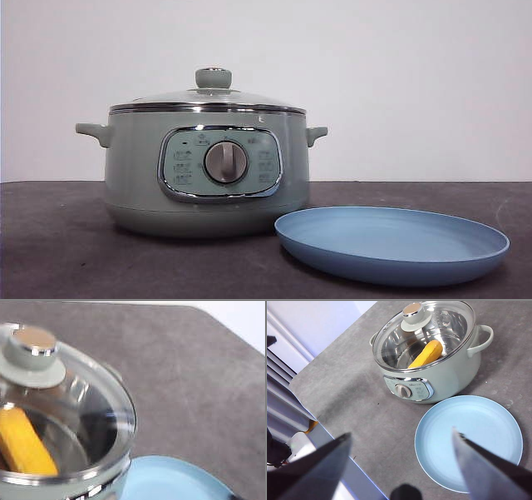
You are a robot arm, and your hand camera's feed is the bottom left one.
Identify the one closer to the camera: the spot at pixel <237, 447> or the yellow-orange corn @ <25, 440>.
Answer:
The yellow-orange corn @ <25, 440> sits closer.
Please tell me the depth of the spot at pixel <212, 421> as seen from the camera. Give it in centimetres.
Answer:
That's 76 cm.
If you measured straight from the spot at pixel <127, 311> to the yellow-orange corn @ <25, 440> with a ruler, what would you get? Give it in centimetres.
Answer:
Best guess: 67 cm.
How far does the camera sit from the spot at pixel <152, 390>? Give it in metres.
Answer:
I'd say 0.78 m.
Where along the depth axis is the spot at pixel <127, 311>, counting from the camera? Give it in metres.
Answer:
The depth is 1.05 m.
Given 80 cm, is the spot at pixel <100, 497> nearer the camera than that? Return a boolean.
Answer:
true
